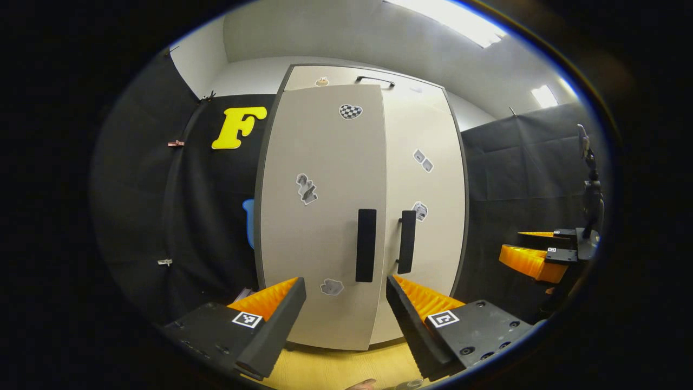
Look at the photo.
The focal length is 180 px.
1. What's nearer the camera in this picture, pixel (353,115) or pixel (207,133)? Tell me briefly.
pixel (353,115)
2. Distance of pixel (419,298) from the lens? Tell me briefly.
About 9.4 cm from the camera.
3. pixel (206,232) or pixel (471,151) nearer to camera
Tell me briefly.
Pixel (206,232).
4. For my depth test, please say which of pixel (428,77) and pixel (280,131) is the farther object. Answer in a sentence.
That's pixel (428,77).
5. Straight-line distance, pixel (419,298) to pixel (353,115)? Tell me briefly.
Straight line: 31.3 cm.
